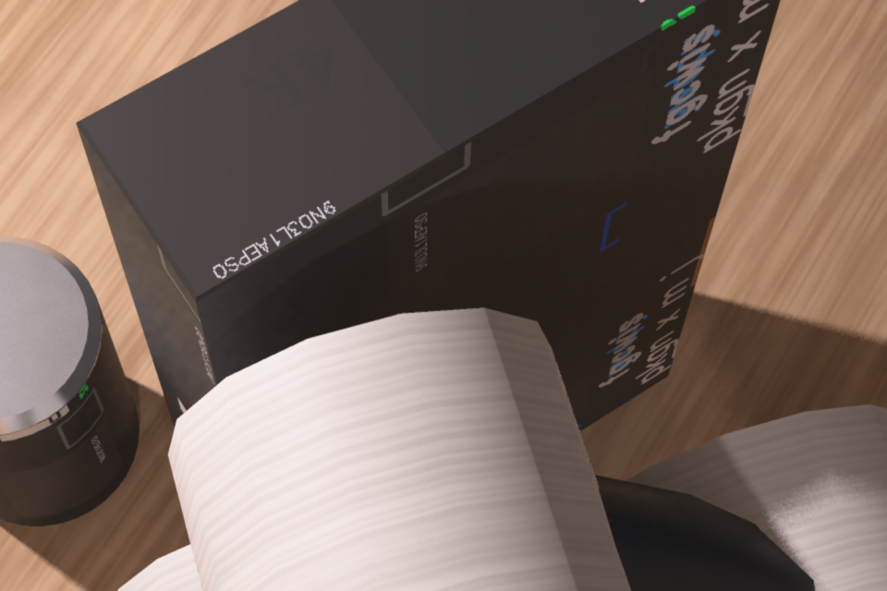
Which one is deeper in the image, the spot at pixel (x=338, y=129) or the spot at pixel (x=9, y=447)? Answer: The spot at pixel (x=9, y=447).
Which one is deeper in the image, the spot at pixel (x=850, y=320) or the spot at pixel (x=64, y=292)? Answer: The spot at pixel (x=850, y=320).
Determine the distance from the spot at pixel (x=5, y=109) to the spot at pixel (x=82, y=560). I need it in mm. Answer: 201 mm.
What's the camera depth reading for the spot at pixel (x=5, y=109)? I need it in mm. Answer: 854 mm.
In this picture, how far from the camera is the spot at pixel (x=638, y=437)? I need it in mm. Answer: 798 mm.
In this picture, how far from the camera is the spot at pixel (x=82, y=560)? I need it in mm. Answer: 776 mm.
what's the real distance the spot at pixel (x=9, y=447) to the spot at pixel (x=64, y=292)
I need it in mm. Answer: 56 mm.
